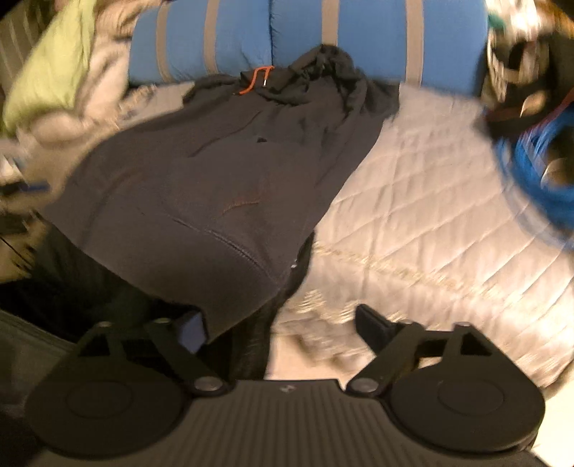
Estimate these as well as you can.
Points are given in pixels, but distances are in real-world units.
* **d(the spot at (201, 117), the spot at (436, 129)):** 48.0cm
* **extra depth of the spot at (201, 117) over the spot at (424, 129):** 9.9cm
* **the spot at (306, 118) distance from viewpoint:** 46.8cm
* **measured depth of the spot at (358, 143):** 38.3cm
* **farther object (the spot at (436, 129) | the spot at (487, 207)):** the spot at (436, 129)
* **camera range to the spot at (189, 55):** 67.1cm
